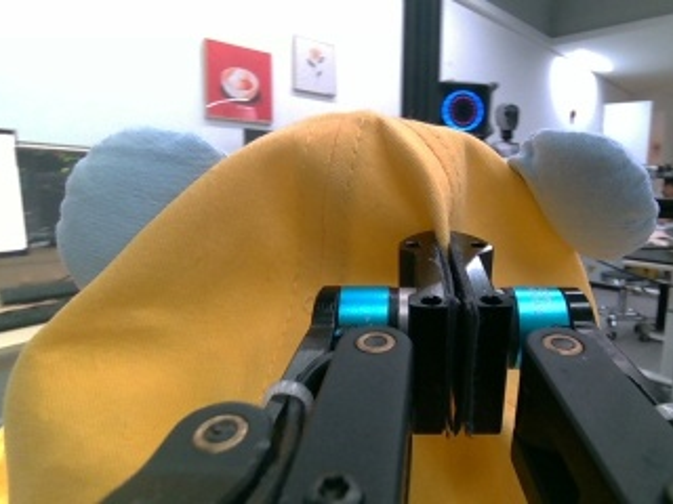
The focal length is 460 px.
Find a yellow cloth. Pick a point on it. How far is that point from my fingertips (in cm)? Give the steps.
Where the fingertips would meet: at (436, 282), depth ≈ 11.4 cm
Yellow cloth: at (175, 334), depth ≈ 12.2 cm
Forward = object depth − fingertip depth = 12.2 − 11.4 = 0.8 cm
Right of the fingertips ≈ -6.9 cm
Down from the fingertips ≈ 1.5 cm
Total distance = √(forward² + right² + down²) = √(0.8² + (-6.9)² + 1.5²) = 7.1 cm
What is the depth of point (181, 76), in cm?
282.7
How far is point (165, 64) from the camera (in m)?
2.743
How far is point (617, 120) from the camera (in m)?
5.394
